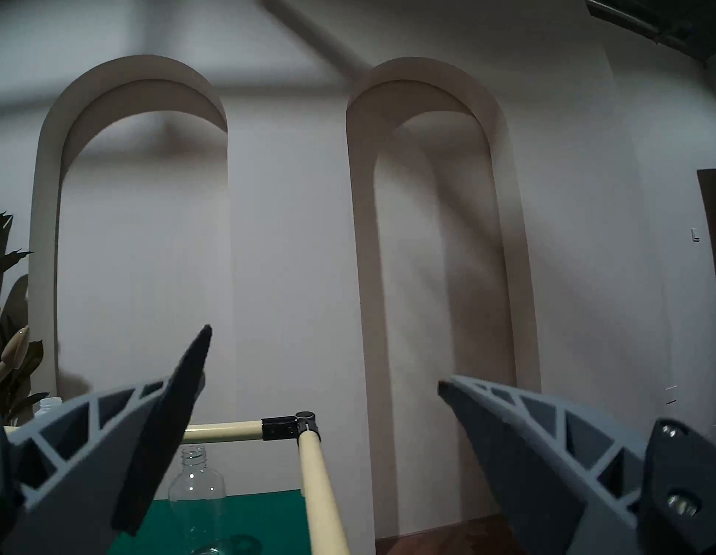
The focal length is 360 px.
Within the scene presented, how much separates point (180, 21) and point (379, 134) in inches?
41.61

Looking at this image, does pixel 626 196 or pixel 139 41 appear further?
pixel 626 196

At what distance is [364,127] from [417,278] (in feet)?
2.542

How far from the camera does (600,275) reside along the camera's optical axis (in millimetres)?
1715

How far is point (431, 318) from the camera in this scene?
1699 mm

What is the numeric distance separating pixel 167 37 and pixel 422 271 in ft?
5.147

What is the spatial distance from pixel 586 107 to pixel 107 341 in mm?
2641

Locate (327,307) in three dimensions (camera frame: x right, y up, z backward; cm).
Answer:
(-11.6, -11.9, -141.2)

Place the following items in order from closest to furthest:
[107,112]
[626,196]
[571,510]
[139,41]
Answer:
[571,510]
[139,41]
[107,112]
[626,196]

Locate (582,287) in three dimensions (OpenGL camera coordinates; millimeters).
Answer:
(1062, -48, -1679)

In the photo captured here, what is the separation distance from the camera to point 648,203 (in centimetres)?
212.8

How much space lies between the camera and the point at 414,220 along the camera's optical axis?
5.699 ft

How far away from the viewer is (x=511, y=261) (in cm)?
174.8

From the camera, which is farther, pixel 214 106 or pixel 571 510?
pixel 214 106

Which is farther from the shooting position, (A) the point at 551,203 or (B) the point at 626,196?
(B) the point at 626,196

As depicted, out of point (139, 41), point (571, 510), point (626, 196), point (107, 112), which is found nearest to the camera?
point (571, 510)

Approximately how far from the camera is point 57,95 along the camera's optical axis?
4.063 feet

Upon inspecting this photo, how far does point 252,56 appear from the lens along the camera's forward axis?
145.4cm

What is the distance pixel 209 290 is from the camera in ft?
4.880

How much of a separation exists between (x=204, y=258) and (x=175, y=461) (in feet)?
2.752

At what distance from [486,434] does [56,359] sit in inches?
71.33

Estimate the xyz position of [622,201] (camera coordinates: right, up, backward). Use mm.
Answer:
(1398, 400, -1810)

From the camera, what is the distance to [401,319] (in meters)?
1.667
